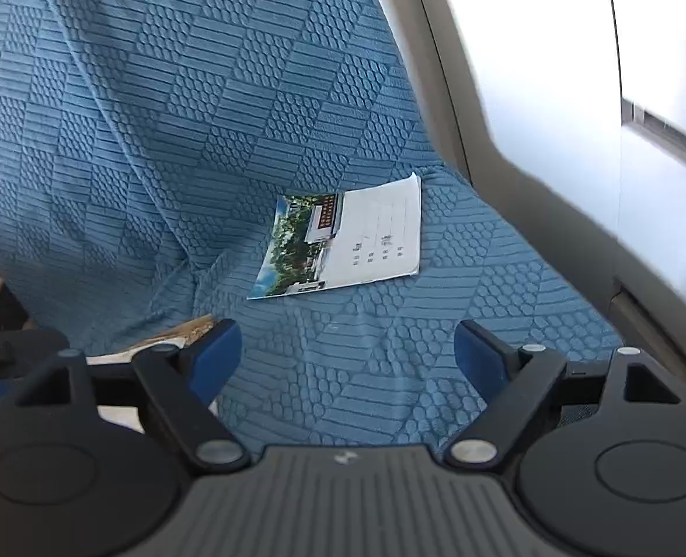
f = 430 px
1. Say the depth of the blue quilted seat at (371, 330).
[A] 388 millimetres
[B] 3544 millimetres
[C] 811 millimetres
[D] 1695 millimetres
A
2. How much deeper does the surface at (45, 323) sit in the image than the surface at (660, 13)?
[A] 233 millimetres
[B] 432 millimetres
B
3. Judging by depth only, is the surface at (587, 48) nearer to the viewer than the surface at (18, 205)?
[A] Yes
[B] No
A
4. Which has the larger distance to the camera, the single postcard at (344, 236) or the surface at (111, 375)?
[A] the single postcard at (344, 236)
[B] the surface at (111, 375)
A
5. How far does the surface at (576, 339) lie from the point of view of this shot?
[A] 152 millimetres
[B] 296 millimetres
B
